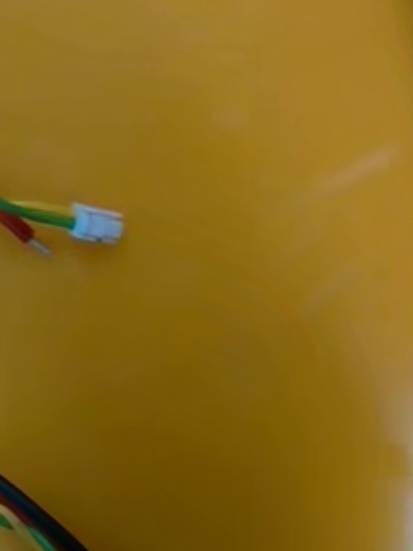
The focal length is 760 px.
- Straight-line distance, pixel [104, 8] to pixel [73, 450] in centimetres? Tell me briefly.
- The estimated distance from pixel [73, 450] to pixel [104, 8] is 5.4 centimetres.
- How far off is pixel [93, 27] from whoever took this picture in centimetres? Tell me briefly.
- Pixel [93, 27] has a depth from the camera of 8.9 centimetres.
- From the camera's point of view, is pixel [104, 8] more than 4 centimetres away?
- Yes.
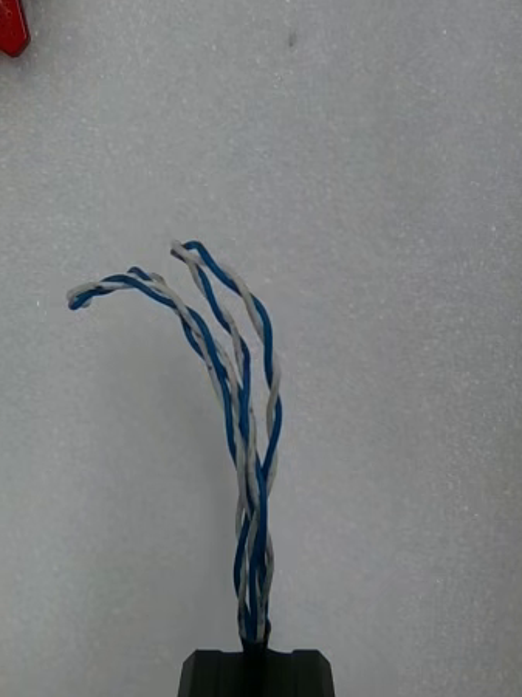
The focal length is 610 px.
- Straight-line distance, pixel [281, 589] to pixel [344, 202] in centimetres? Tell me briefly.
- The estimated distance from pixel [344, 202] to pixel [281, 589] is 8.9 centimetres.
- How far off is pixel [344, 202] from whoever took this picture in centimetres? Tell me briefly.
- Pixel [344, 202] has a depth from the camera of 13.4 centimetres.
- From the camera's point of view, is pixel [281, 589] more than 20 centimetres away?
- No.
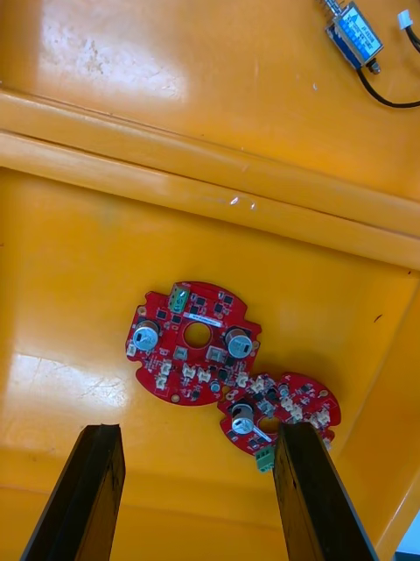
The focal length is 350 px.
- Straight-line distance, pixel [240, 259] to pixel [129, 355] in centimetres? Tell me briefly.
- The estimated distance from pixel [129, 355] to pixel [240, 259] is 10.0 centimetres.
- How far off is pixel [237, 392] from whoever took this picture in centimetres? Tell me briefly.
- Pixel [237, 392] has a depth from the camera of 25.7 centimetres.
- From the camera's point of view, is pixel [192, 190] more than 30 centimetres away?
- No.
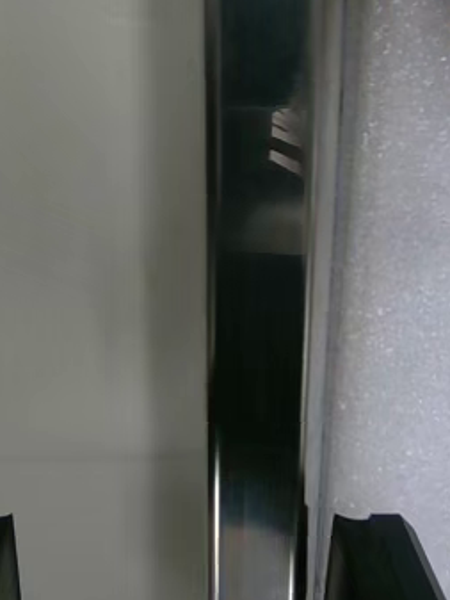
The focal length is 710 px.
- Straight-line distance, pixel [420, 9] to pixel [429, 134] in centimetres? Tell me briefly.
- The estimated distance from pixel [429, 134] to pixel [420, 9] is 1.7 centimetres.
- How far off is pixel [116, 323] from whoever took this picture in centimetres? Tell me briefly.
- Pixel [116, 323] has a depth from the camera of 11.7 centimetres.
- From the camera's point of view, is pixel [164, 543] more than 6 centimetres away?
- Yes.
